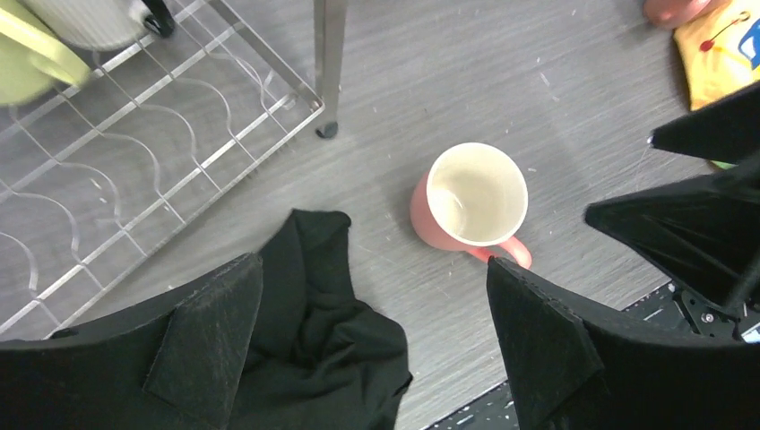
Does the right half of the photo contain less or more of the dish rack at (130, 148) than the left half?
Less.
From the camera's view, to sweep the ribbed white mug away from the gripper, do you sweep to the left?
Yes.
